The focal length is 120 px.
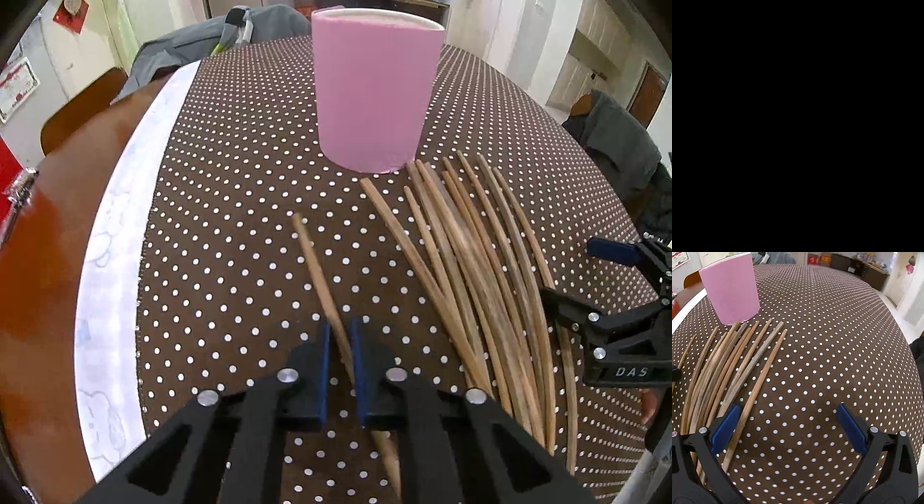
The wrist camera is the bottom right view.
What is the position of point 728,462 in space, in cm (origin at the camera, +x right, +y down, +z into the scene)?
(-6.5, 8.4, 8.1)

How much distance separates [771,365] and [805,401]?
0.181ft

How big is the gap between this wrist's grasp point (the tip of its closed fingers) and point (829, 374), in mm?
59

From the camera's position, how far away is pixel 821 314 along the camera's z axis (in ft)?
0.588

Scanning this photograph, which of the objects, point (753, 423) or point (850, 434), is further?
point (753, 423)

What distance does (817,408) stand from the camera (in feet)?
0.393

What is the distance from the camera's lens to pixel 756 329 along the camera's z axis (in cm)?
15.5

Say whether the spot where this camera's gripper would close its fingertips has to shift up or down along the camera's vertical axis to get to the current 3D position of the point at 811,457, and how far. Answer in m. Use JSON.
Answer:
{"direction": "down", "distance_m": 0.046}

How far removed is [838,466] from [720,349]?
19.3cm

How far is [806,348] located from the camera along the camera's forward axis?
149 millimetres

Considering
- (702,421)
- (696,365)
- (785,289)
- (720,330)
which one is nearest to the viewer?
(702,421)

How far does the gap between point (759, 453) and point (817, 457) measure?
5.6cm

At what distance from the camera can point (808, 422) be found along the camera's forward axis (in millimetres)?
113

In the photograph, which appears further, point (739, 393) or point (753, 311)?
point (753, 311)

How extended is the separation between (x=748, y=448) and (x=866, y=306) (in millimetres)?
344

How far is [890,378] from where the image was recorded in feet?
0.470

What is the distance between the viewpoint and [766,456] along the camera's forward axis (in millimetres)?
94

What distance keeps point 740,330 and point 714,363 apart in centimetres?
6.1

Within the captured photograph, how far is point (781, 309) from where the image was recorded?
6.96 inches

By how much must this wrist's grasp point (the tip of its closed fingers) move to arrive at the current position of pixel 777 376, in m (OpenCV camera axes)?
(-0.013, -0.032, 0.000)

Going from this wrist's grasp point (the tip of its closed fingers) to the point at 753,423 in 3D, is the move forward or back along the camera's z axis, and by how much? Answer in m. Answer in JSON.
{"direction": "back", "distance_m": 0.024}

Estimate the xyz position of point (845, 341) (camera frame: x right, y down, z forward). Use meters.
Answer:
(0.069, -0.052, 0.159)

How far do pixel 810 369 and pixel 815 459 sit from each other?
0.098 m

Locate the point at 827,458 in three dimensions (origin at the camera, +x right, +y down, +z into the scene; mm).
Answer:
(30, 80, 97)

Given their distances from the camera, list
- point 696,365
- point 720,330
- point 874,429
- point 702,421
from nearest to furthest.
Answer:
point 874,429 < point 702,421 < point 696,365 < point 720,330

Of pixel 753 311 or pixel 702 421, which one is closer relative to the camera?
pixel 702 421

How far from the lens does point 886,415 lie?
0.388 feet
